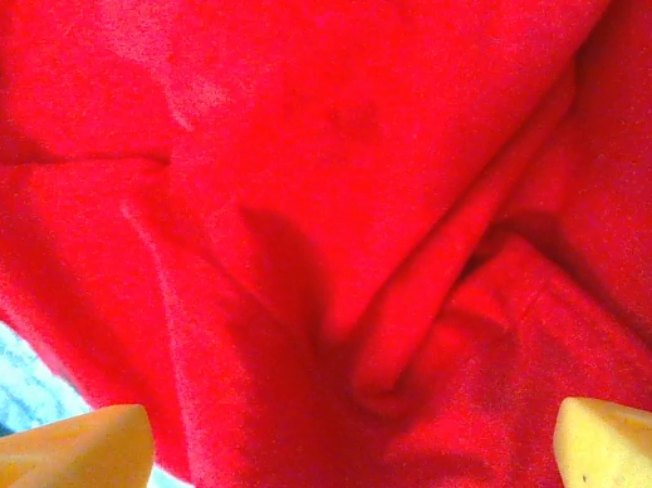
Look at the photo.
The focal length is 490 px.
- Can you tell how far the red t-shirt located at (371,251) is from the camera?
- 5.5 in
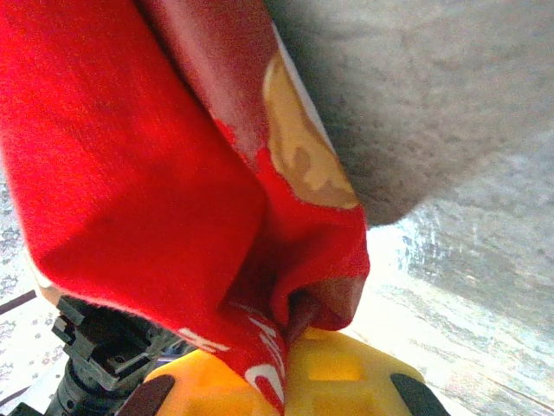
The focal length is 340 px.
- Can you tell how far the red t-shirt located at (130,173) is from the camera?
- 2.0 in
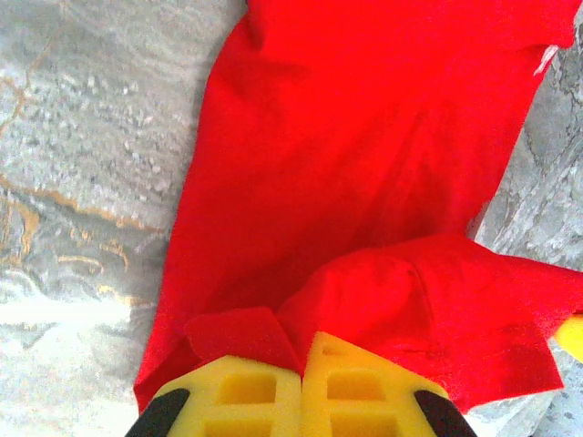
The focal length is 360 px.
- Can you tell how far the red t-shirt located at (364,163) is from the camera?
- 7.5 in
